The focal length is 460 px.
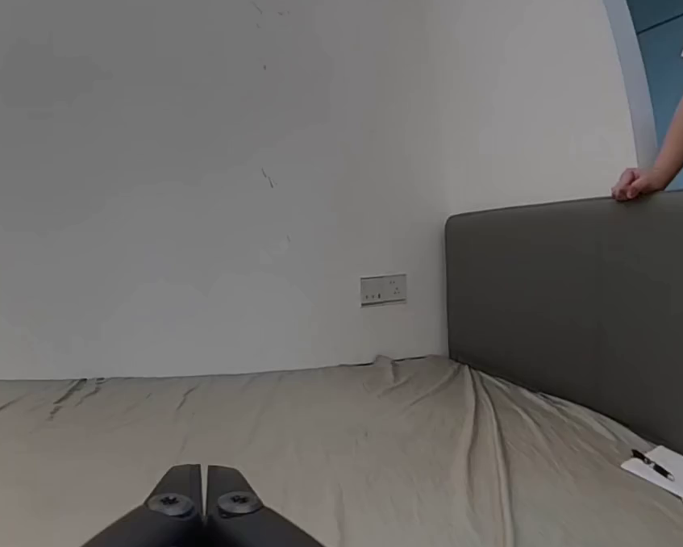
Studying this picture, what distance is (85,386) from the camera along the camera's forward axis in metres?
1.234

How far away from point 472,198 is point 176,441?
47.98 inches

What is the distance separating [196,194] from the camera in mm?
1392

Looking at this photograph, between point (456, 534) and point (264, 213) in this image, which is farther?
point (264, 213)

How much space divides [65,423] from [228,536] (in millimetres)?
1140

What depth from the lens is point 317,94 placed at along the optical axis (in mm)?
1506

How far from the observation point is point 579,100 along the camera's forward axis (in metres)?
1.060

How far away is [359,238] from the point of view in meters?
1.583

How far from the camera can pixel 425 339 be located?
1.696 m

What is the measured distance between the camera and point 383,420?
1083mm

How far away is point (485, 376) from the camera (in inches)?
55.00

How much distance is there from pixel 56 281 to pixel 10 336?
0.251 meters

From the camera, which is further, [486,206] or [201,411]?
[486,206]

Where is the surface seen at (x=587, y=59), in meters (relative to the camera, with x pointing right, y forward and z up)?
(0.653, 1.002, 0.513)

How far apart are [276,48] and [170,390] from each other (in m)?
1.182

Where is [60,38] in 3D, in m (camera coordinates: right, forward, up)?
(-0.891, 1.199, 0.810)

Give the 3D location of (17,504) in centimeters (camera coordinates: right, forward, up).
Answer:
(-52.6, 58.3, -41.4)

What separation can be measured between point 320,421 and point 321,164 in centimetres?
84.6

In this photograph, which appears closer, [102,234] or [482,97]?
[102,234]

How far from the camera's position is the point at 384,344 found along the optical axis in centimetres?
164.2

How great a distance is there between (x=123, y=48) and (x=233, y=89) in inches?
15.71

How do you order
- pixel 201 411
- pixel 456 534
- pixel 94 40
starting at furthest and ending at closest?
pixel 94 40 > pixel 201 411 > pixel 456 534

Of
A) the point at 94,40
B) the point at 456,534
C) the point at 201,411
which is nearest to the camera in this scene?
the point at 456,534
